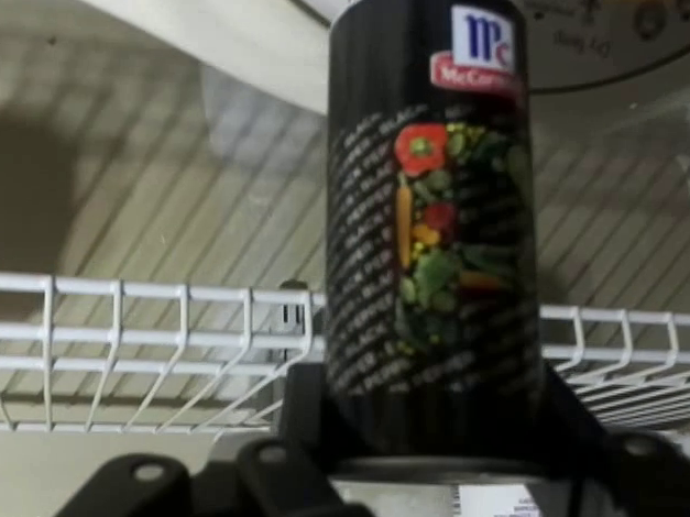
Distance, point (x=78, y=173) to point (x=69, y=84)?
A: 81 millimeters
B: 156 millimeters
A: 81 millimeters
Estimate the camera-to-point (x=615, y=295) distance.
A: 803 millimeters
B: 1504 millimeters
A: 803 millimeters
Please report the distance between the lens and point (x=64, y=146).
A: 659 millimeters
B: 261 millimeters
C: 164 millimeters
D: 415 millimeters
A: 659 millimeters
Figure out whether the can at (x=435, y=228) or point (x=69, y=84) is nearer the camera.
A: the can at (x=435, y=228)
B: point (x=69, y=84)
A: the can at (x=435, y=228)
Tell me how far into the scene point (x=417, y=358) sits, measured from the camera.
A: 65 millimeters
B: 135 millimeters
B: 135 millimeters
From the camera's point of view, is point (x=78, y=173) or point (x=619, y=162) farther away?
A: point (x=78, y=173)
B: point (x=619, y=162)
B: point (x=619, y=162)
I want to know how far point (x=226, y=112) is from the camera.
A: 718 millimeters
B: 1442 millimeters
A: 718 millimeters
